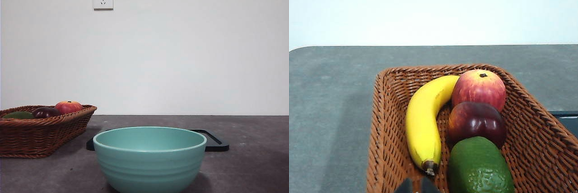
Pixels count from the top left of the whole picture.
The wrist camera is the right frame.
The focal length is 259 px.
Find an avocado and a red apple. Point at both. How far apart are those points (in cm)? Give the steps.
Avocado: at (481, 179), depth ≈ 21.4 cm
Red apple: at (480, 87), depth ≈ 31.3 cm
Difference in the image plane ≈ 9.1 cm
Depth difference = 31.3 − 21.4 = 9.9 cm
Straight-line distance = √(difference in the image plane² + depth difference²) = √(9.1² + 9.9²) = 13.4 cm
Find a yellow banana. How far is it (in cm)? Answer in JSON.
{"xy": [424, 126], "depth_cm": 28.5}
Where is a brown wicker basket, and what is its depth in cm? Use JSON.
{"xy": [383, 157], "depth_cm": 23.2}
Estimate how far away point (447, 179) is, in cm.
27.1
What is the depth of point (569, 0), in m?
0.652
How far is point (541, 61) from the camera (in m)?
0.596
